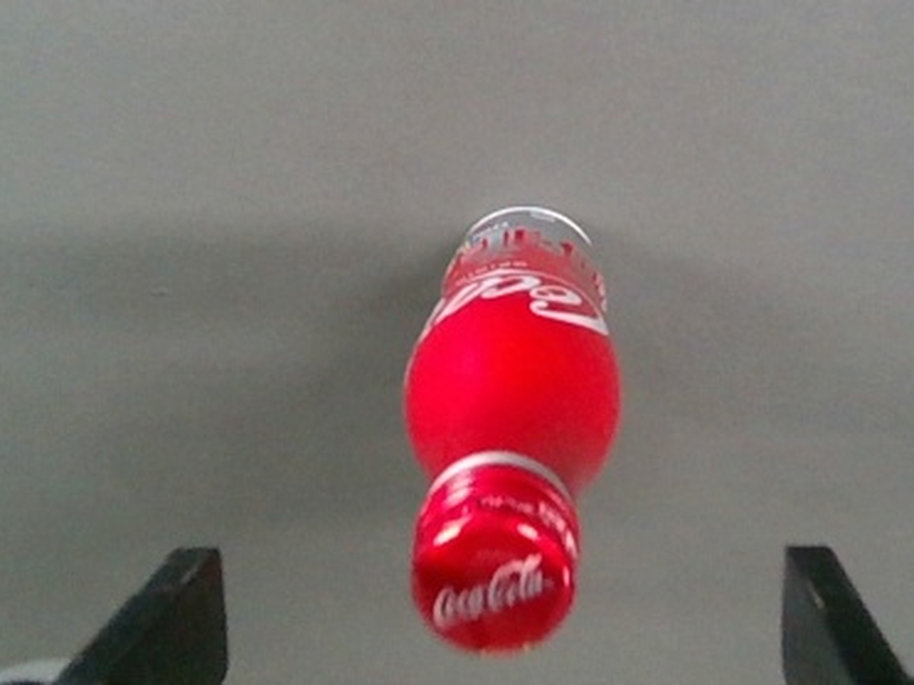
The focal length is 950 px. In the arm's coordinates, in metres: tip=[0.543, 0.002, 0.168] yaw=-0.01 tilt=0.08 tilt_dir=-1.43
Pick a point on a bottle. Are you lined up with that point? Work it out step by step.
Bottle: at (511, 373)
Spot straight below the gripper: (493, 564)
Error right in the image ~ 0.003 m
Error up in the image ~ 0.023 m
Image right, in the arm's axes = (cos(yaw), sin(yaw)) = (cos(-0.01), sin(-0.01)) = (1.000, -0.010)
Image up, in the arm's axes = (-sin(yaw), cos(yaw)) = (0.010, 1.000)
Move = error right * image right + error up * image up = 0.003 * (1.000, -0.010) + 0.023 * (0.010, 1.000) = (0.003, 0.023) m
Goal = tip + move = (0.543, 0.002) + (0.003, 0.023) = (0.546, 0.025) m
Distance to move = sqrt(0.003**2 + 0.023**2) = 0.023 m
Lined up (within 0.02 m)? 0.023 >= 0.02, so no
